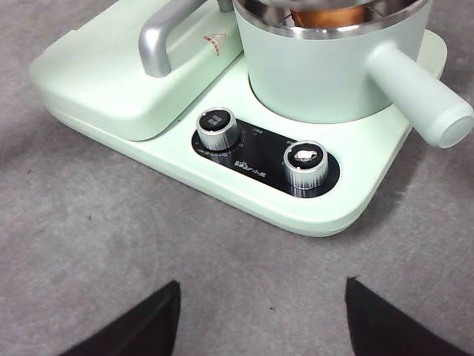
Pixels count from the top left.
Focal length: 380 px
The sideways and vertical offset from the gripper's axis to the steamer at pixel (330, 72) is 5 centimeters to the right and 6 centimeters up.
The distance from the camera to the steamer at pixel (330, 72) comes out to 28 centimeters.
